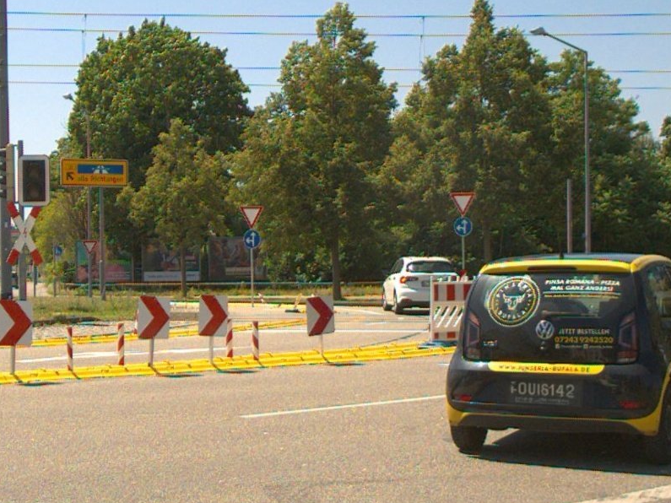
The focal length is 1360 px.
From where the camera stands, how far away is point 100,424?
11865 mm

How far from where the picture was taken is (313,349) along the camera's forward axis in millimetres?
21185

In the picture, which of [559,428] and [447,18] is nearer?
[559,428]

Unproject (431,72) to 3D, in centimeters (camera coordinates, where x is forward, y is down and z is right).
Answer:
(5962, -736, 407)

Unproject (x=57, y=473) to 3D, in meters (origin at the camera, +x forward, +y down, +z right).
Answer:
(9.41, 1.49, -1.94)

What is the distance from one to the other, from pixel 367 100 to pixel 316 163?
4.25m

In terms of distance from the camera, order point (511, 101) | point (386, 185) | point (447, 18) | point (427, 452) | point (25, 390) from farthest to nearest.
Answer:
point (386, 185), point (511, 101), point (447, 18), point (25, 390), point (427, 452)

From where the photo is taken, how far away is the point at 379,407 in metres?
13.5

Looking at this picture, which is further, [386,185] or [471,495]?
[386,185]

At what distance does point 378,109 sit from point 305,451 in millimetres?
53363

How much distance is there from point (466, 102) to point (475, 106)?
452 millimetres

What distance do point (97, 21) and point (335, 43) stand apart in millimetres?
36400

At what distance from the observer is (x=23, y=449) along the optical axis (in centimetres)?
1041

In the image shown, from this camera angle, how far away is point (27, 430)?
1138cm

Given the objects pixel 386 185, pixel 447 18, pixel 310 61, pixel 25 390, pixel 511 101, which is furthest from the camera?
pixel 310 61

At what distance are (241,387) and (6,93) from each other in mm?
22454

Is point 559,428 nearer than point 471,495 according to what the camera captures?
No

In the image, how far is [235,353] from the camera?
20.3m

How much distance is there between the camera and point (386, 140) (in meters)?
64.6

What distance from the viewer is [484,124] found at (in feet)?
191

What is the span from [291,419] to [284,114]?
178ft

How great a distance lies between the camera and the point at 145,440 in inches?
433

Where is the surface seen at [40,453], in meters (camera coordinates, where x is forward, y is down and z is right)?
(10.15, 1.46, -2.22)
